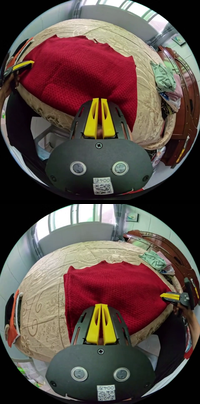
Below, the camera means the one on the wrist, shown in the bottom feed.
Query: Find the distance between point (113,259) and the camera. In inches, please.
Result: 14.5 inches
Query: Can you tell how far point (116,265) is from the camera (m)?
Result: 0.298 meters
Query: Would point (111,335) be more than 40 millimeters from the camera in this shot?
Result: yes
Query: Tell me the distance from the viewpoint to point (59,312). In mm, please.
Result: 187 millimeters
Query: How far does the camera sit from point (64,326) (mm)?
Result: 167 millimeters
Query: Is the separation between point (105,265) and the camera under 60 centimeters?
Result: yes
